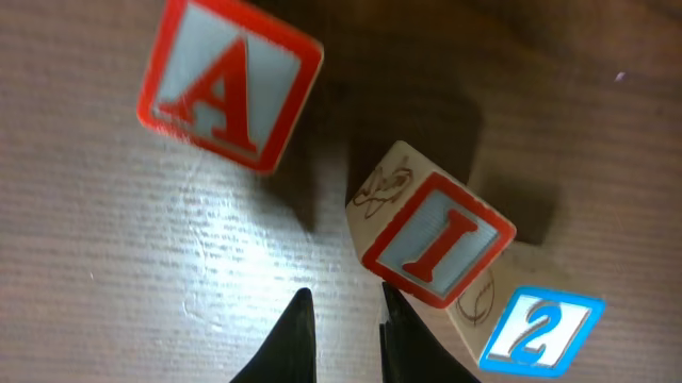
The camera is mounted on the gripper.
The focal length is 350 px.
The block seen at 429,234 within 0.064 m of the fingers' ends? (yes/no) Yes
